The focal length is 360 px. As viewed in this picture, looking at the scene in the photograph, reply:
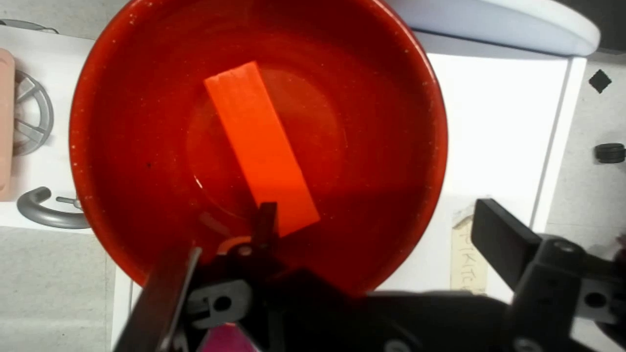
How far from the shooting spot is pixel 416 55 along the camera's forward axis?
0.15 meters

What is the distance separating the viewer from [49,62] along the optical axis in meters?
0.53

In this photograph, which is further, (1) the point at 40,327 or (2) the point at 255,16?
(1) the point at 40,327

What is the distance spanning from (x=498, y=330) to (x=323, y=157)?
13.8 cm

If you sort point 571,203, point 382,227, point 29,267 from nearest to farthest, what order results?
point 382,227
point 29,267
point 571,203

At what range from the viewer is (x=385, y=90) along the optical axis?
17.8 cm

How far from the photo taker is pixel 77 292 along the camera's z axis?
3.423 ft

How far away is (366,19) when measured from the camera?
5.98 inches

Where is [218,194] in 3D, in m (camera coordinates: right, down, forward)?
(-0.053, 0.011, 0.202)

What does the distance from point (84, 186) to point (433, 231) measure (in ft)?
0.62

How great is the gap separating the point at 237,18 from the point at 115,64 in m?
0.06

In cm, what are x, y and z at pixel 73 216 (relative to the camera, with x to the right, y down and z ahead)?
(-28.2, 4.9, 42.4)

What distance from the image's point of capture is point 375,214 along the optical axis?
7.41 inches

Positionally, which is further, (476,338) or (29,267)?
(29,267)

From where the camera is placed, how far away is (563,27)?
17.9cm

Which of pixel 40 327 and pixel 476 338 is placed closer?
pixel 476 338

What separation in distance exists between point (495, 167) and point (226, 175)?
0.16 m

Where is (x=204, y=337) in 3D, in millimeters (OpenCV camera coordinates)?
(-32, 49, 108)

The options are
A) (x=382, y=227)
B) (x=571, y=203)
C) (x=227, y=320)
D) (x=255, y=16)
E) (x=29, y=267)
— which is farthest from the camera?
(x=571, y=203)

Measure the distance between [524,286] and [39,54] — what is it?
658mm

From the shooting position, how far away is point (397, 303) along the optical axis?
0.09 meters

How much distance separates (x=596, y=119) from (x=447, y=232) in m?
1.23

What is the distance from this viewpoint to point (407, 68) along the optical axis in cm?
16.0
